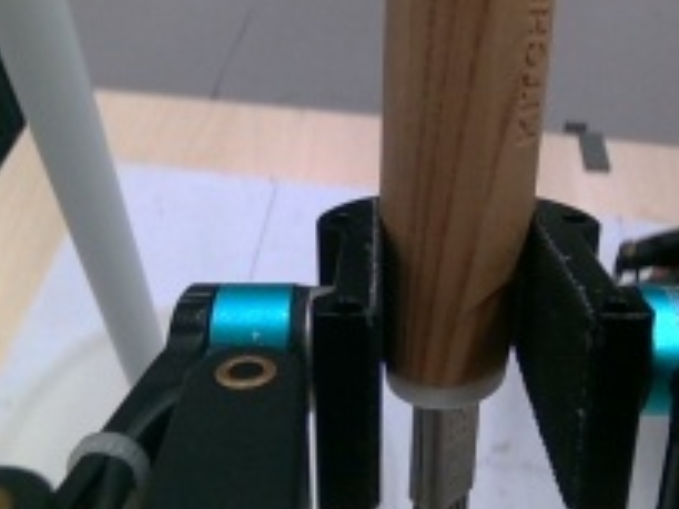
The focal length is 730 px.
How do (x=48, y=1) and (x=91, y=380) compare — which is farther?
(x=91, y=380)

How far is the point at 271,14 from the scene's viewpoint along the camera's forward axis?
1.718 meters

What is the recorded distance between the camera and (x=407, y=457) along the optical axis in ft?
1.309

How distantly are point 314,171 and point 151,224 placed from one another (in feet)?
0.428

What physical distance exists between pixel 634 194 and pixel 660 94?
118.2cm

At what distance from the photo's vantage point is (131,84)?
61.03 inches

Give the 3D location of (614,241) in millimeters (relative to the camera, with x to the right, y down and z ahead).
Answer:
(195, -9, 500)

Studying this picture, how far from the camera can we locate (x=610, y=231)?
51.0 cm

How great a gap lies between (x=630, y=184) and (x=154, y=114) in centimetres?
38.7

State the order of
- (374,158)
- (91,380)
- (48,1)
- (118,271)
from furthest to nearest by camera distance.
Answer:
(374,158), (91,380), (118,271), (48,1)

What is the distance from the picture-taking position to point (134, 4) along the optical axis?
173.0 cm

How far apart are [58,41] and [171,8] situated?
1.669 metres

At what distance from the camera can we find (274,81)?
156.6cm

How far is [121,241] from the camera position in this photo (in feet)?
0.785

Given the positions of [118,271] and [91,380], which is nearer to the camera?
[118,271]

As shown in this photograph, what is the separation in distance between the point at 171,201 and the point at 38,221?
97mm

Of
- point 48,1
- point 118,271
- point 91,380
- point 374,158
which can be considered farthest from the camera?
point 374,158

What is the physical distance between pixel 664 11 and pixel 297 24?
0.938 m

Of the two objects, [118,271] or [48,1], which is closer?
[48,1]

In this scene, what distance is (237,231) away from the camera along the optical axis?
0.501 metres

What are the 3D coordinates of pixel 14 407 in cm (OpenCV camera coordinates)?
(-17.7, 8.4, 40.9)

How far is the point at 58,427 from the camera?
15.71 inches

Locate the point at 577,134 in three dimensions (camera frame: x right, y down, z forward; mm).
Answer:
(201, -101, 593)
